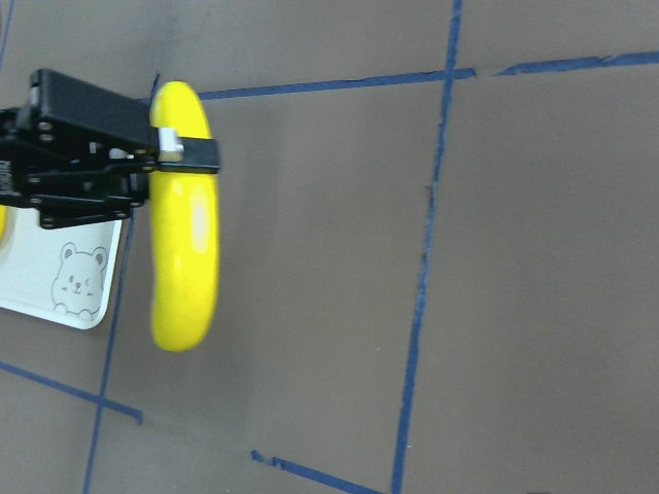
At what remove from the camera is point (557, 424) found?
0.379 metres

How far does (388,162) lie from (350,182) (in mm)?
44

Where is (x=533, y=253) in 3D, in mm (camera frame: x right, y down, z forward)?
(171, 7, 402)

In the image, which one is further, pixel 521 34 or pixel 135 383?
pixel 135 383

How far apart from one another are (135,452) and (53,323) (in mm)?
233

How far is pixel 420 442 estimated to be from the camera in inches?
16.73

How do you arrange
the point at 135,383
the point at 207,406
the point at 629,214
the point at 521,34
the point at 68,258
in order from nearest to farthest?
the point at 629,214 < the point at 521,34 < the point at 207,406 < the point at 135,383 < the point at 68,258

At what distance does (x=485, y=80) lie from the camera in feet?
1.436

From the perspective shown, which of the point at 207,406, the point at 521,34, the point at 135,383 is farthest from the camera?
the point at 135,383

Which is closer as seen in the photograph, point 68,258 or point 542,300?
point 542,300

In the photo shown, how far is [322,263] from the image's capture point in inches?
19.35

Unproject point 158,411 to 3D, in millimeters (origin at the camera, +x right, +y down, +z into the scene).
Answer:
(-206, 198, 567)

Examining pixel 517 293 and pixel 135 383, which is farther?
pixel 135 383

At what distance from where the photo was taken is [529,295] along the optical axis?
39.9 cm

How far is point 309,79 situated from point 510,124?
22.4cm

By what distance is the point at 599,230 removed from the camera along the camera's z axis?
0.382 meters

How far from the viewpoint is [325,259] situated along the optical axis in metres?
0.491

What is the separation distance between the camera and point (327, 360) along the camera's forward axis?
47.6 cm

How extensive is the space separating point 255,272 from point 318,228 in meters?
0.090

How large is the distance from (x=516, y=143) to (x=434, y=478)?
302mm

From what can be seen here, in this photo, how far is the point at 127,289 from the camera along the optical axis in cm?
61.7

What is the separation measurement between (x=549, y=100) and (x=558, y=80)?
0.018 m

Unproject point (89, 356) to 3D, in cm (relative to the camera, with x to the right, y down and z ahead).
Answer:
(-32.1, 14.8, 63.2)
